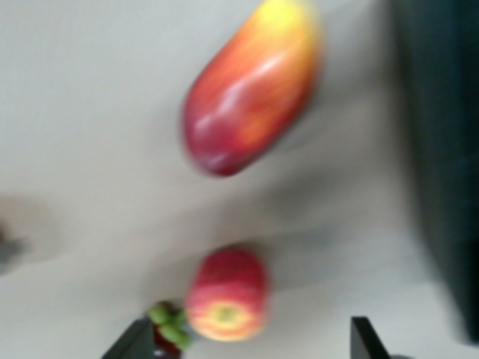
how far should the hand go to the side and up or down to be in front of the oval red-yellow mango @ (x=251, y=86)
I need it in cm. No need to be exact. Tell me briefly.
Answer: Shift 0cm left and 12cm up.
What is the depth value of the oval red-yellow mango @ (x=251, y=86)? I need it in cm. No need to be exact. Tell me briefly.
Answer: 19cm or so.
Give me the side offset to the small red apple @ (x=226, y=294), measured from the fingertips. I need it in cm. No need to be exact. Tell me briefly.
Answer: 3cm left or so.
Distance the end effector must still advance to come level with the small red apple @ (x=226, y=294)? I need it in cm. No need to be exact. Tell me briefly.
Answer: 9cm.
